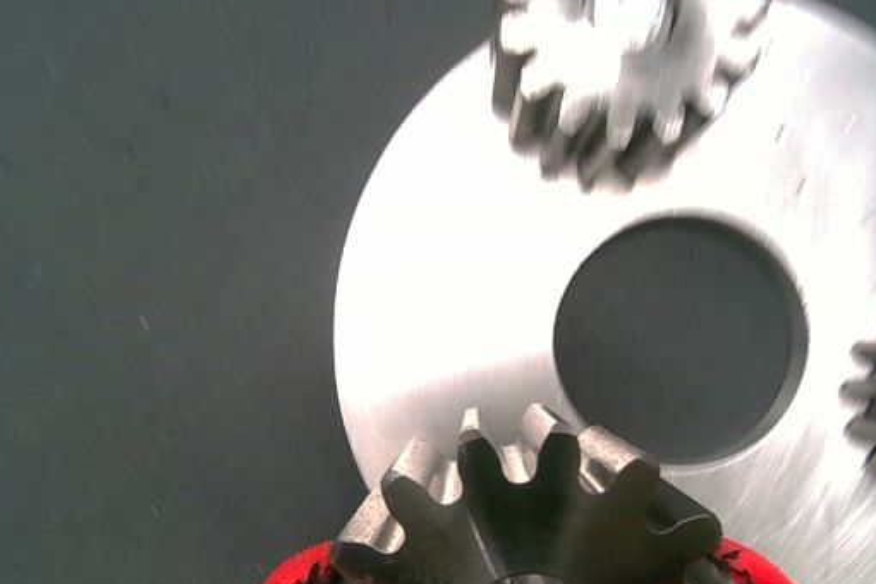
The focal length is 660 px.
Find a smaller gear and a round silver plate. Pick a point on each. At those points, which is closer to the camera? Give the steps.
Smaller gear: at (612, 73), depth: about 10.3 cm
Round silver plate: at (840, 158), depth: about 12.8 cm
Depths: 10.3 < 12.8
Answer: smaller gear
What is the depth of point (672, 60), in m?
0.102
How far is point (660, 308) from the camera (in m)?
0.136
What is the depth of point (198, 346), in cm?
13.5
